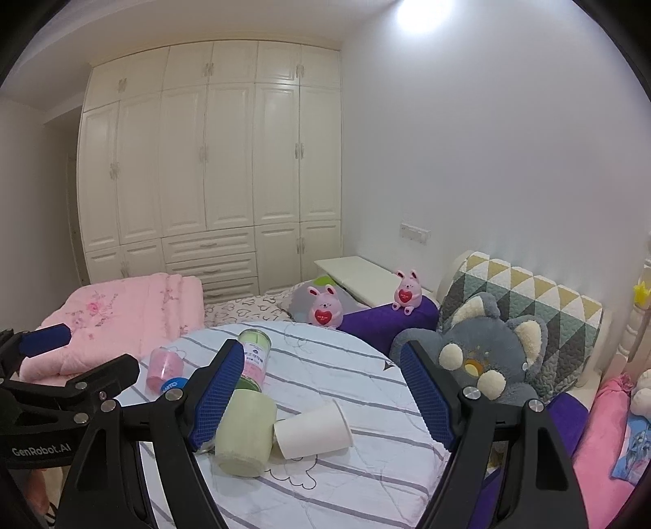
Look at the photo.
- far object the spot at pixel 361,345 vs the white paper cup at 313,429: The spot at pixel 361,345
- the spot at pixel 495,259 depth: 0.88 metres
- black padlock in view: No
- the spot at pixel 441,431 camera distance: 0.07 metres
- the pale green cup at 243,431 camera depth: 0.25 metres
